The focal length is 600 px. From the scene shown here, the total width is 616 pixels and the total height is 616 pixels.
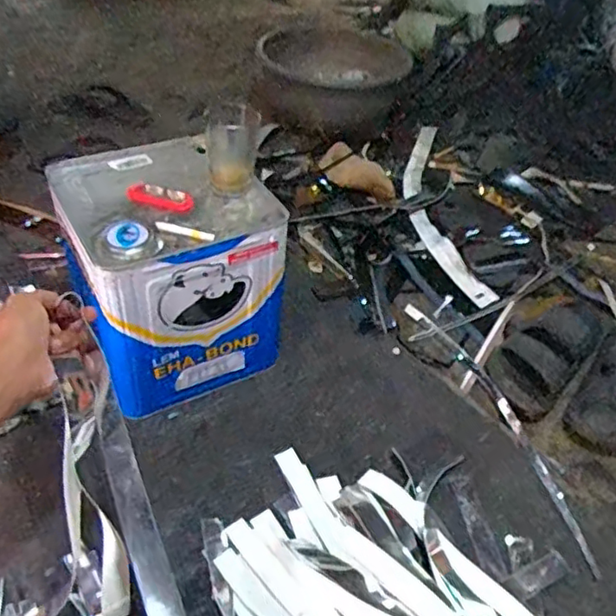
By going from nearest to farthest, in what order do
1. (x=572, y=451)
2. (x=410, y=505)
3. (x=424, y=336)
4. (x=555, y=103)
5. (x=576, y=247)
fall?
(x=410, y=505)
(x=572, y=451)
(x=424, y=336)
(x=576, y=247)
(x=555, y=103)

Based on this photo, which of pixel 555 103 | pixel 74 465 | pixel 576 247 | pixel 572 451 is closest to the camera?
pixel 74 465

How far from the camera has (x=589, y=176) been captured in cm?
134.8

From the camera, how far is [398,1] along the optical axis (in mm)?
1895

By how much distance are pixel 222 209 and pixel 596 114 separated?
1188 millimetres

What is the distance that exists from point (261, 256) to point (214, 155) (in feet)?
0.43

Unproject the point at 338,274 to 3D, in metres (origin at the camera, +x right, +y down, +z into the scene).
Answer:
(0.053, -0.057, 1.032)

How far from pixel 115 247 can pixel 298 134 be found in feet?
2.50

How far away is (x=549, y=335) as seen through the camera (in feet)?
3.06

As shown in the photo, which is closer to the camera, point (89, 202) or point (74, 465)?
point (74, 465)

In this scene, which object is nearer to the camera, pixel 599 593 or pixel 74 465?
pixel 74 465

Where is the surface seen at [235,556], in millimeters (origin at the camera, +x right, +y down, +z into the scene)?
(-82, 281, 677)

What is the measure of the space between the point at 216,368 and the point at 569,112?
1176 mm

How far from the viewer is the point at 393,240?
1115mm

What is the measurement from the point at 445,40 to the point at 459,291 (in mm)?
861

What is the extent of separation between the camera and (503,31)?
5.098ft

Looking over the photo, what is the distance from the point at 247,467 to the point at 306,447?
83mm

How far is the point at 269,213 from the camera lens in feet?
2.39

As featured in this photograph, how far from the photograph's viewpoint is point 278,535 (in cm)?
69.1

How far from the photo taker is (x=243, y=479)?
74.7cm

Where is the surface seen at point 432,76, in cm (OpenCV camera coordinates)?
(31.9, -59.4, 154.2)

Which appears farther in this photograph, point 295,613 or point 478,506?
point 478,506

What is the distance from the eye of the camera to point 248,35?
207.4cm
